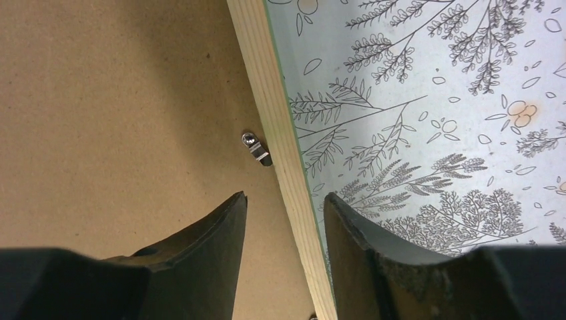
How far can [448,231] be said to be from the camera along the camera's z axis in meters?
0.203

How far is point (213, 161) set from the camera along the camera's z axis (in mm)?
168

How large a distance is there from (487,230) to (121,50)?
25.3cm

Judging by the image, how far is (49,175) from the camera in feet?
0.573

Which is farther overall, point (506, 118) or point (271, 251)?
point (271, 251)

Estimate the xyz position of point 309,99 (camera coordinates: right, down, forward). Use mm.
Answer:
(13, -35, 161)

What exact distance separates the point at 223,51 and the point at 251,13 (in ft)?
0.076

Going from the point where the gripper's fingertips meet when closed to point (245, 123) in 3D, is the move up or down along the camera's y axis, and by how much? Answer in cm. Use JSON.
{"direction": "up", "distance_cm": 4.0}

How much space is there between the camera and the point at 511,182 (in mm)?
183

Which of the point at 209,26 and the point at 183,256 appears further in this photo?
the point at 209,26

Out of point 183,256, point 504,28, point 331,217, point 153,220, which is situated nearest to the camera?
point 183,256

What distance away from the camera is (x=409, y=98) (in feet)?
0.523

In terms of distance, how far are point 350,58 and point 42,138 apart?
0.178 metres

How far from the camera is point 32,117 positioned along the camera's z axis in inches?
6.20

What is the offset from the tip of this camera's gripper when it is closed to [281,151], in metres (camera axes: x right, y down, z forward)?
(-0.002, -0.025, 0.008)

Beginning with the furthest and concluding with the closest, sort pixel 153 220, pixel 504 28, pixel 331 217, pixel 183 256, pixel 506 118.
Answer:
1. pixel 153 220
2. pixel 506 118
3. pixel 504 28
4. pixel 331 217
5. pixel 183 256

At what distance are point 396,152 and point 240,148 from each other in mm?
93

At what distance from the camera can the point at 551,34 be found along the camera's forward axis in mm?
144

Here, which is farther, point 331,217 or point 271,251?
point 271,251

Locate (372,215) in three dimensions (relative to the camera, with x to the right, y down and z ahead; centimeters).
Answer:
(5.9, 3.6, 19.7)

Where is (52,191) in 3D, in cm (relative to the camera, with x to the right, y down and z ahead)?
(-14.7, 1.8, 18.0)

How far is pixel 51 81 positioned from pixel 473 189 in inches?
10.00

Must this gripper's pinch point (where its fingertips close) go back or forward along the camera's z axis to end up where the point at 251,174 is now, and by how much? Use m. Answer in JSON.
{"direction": "forward", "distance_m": 0.022}

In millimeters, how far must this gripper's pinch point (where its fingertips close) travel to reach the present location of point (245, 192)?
37

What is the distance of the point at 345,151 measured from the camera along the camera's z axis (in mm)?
175

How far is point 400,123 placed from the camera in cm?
16.6

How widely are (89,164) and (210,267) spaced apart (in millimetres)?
133
